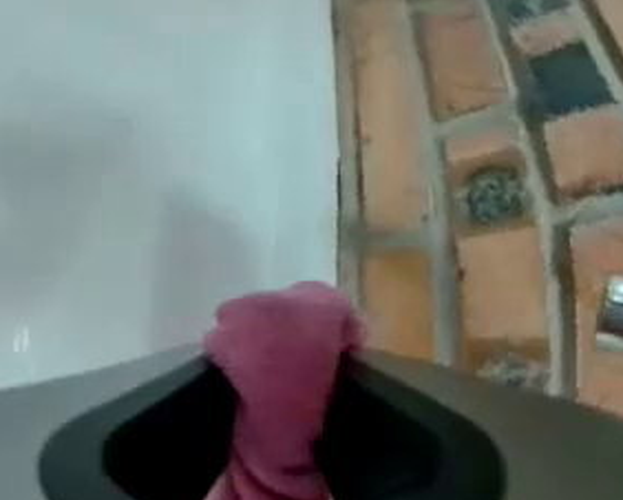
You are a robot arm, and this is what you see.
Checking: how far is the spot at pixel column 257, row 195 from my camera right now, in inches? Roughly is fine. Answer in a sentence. Seen from the camera, the spot at pixel column 257, row 195 lies at a depth of 9 in.
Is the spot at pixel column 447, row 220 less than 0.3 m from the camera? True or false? True
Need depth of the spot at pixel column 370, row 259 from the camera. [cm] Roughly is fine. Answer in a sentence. Measured from the camera, the spot at pixel column 370, row 259 is 24 cm away.
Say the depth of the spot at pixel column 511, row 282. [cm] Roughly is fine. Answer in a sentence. The camera sees the spot at pixel column 511, row 282 at a depth of 18 cm.
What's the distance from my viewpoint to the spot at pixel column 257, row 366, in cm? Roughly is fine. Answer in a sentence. Seen from the camera, the spot at pixel column 257, row 366 lies at a depth of 9 cm.
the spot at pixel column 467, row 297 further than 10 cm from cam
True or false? True
